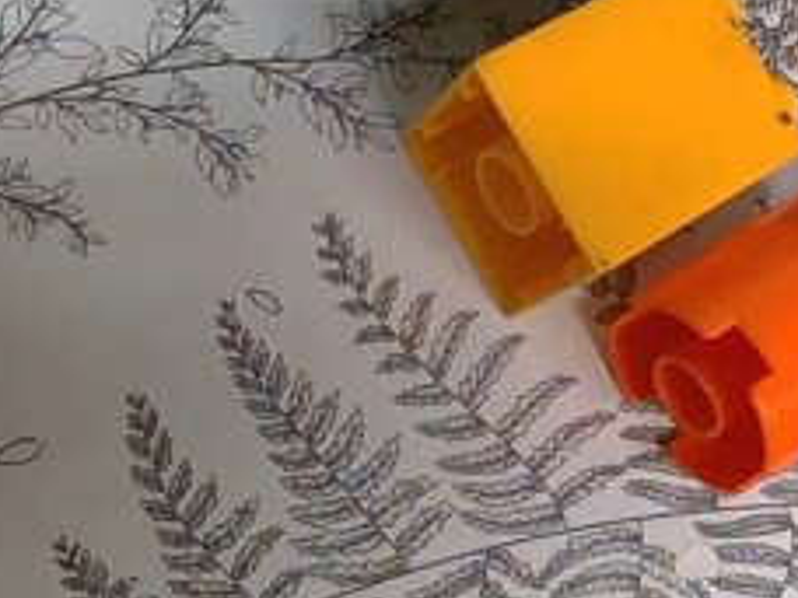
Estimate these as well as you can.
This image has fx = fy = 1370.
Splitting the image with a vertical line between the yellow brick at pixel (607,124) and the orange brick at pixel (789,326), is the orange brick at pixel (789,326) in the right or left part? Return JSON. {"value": "right"}
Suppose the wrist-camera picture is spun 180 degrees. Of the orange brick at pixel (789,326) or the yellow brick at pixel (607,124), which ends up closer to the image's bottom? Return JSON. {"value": "the yellow brick"}
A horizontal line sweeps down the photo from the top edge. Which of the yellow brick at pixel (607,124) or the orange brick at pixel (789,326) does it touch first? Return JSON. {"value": "the yellow brick"}
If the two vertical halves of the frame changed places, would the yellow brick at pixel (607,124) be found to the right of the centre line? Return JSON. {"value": "no"}
